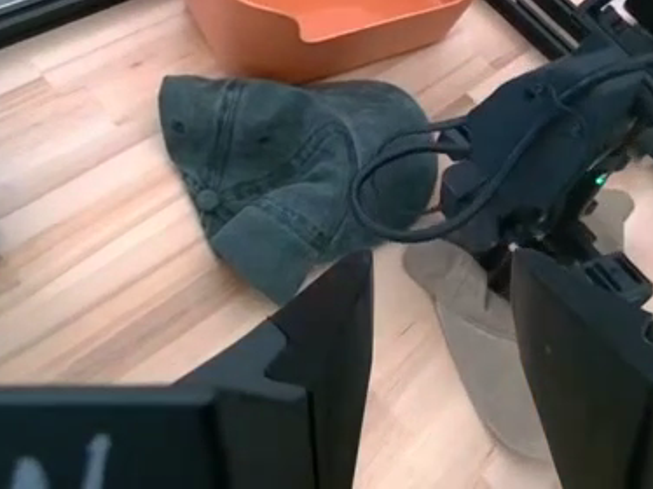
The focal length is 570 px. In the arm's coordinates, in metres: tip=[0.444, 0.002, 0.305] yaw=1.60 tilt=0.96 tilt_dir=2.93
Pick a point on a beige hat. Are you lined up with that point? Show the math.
Beige hat: pixel (468, 376)
Going straight down, the gripper lands at: (262, 459)
Gap right in the image ≈ 0.141 m
Gap up in the image ≈ 0.058 m
Image right, in the arm's axes = (cos(yaw), sin(yaw)) = (cos(1.60), sin(1.60)) = (-0.029, 1.000)
Image up, in the arm's axes = (-sin(yaw), cos(yaw)) = (-1.000, -0.029)
Move = gap right × image right + gap up × image up = 0.141 × (-0.029, 1.000) + 0.058 × (-1.000, -0.029) = (-0.062, 0.139) m
New position = tip + move = (0.444, 0.002) + (-0.062, 0.139) = (0.382, 0.141) m
Distance to move = √((-0.062)² + 0.139²) = 0.152 m
Lined up (within 0.02 m)? 0.152 ≥ 0.02, so no
